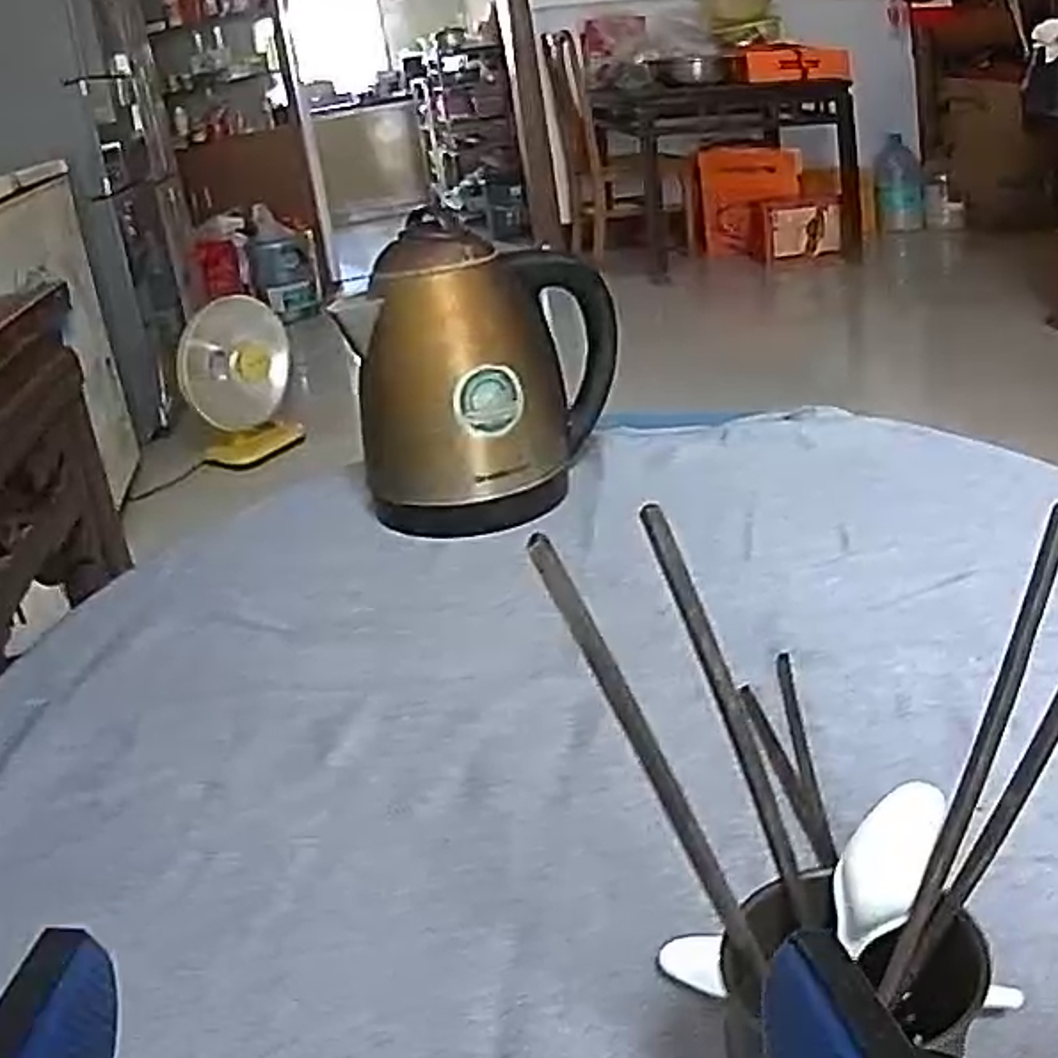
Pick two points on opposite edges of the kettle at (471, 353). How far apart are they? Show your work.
Actual size ≈ 22.0 cm
Edge pixels: (421, 533), (501, 249)
Apparent size = √((501 − 421)² + (533 − 249)²) = 295 px
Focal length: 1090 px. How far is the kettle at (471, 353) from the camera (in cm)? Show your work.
Distance from the camera = focal length × actual size / apparent size = 1090 × 22.0 / 295 = 81.3 cm
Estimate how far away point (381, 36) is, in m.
4.277
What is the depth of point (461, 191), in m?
4.669
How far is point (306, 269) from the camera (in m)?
4.235
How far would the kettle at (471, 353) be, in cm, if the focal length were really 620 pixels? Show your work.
Distance from the camera = focal length × actual size / apparent size = 620 × 22.0 / 295 = 46.2 cm
